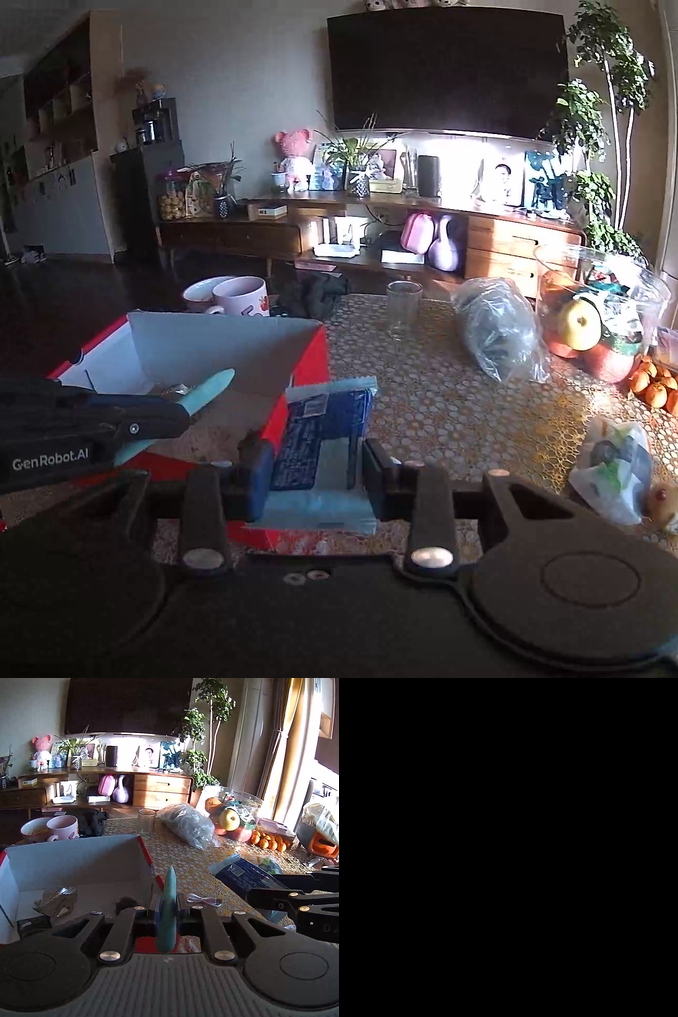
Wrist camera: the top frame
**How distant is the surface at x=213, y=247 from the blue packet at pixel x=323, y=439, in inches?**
91.3 in or so.

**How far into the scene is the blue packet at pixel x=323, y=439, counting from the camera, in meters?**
About 0.151 m from the camera.

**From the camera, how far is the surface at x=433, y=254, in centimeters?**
It's 174.9 cm away.

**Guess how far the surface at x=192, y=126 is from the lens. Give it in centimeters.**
Roughly 226.3 cm.

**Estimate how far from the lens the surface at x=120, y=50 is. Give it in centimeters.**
Close to 211.8 cm.

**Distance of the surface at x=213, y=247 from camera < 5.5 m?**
Yes

